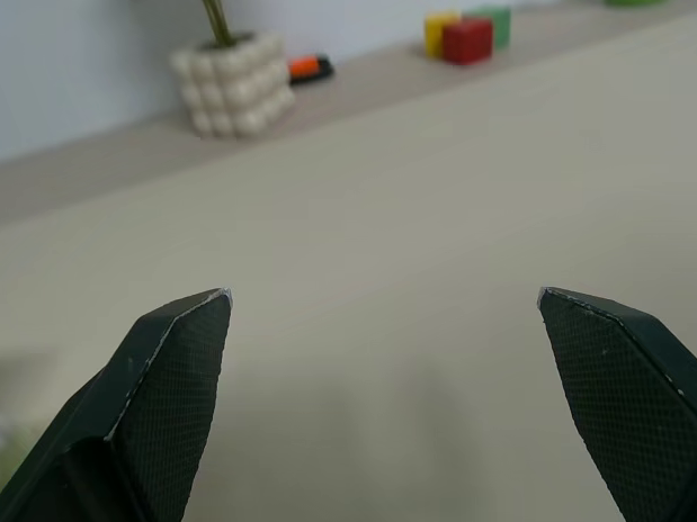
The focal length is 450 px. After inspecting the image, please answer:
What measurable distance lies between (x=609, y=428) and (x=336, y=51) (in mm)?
580

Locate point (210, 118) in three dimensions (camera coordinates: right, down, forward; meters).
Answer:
(-0.137, -0.141, 0.437)

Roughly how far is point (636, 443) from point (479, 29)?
495 mm

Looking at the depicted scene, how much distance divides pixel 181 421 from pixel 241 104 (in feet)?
1.262

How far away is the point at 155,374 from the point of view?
65 mm

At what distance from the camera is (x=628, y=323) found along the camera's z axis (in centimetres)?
7.4

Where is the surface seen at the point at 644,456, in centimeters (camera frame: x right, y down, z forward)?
(4.5, 3.0, 6.7)

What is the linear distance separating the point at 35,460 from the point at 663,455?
0.279ft

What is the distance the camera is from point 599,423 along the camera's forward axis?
7.9 cm

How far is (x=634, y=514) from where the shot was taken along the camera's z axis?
0.069 meters

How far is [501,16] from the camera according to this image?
0.492m

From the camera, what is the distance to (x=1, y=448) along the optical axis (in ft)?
0.517

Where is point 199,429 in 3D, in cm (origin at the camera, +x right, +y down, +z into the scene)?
(-2.7, 3.1, 8.0)

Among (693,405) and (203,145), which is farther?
(203,145)

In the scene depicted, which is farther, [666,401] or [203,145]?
[203,145]

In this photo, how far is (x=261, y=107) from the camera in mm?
425

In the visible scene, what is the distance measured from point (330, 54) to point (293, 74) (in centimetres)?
7.7

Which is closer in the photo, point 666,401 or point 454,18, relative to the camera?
point 666,401

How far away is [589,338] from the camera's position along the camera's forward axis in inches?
3.24

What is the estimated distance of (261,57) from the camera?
0.411 m
